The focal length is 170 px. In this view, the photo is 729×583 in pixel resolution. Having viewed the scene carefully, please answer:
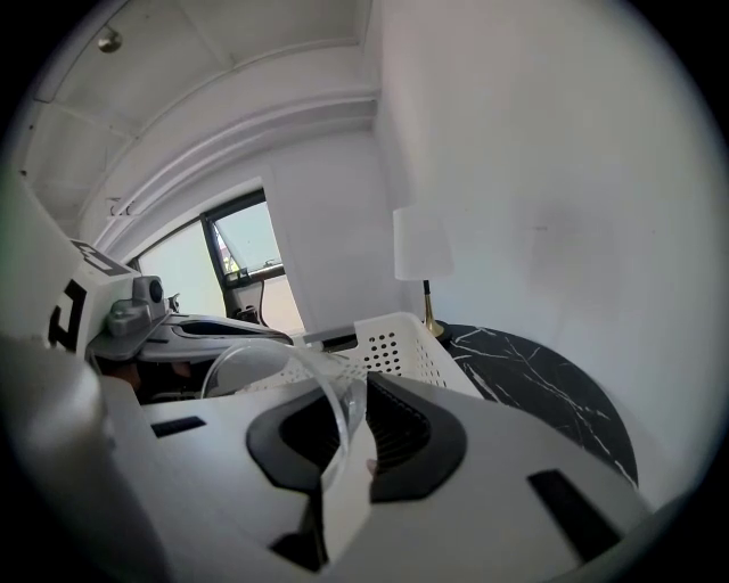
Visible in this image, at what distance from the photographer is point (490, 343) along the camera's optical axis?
41.6cm

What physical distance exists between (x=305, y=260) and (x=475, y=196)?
133.0 cm

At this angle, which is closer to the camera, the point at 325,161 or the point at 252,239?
the point at 325,161

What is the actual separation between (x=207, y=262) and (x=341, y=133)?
1953 mm

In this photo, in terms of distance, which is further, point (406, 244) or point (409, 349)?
point (406, 244)

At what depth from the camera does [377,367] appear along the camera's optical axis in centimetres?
26.6

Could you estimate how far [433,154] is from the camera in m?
0.582

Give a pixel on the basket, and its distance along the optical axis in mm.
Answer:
[399,343], 255 mm

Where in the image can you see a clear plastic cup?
[286, 368]

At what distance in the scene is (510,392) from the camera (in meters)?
0.260

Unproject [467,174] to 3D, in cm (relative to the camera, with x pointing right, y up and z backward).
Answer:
(33.6, 37.8, -45.6)

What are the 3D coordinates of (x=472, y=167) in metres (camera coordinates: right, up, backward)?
(0.337, 0.385, -0.426)

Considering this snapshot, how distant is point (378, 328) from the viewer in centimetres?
25.1

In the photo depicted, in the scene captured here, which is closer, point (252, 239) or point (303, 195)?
point (303, 195)

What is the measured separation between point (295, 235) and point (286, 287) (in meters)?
0.567

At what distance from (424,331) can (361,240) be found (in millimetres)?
1356

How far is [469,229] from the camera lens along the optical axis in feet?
1.775

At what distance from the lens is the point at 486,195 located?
41.5cm

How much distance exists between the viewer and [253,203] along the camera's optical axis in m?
1.440
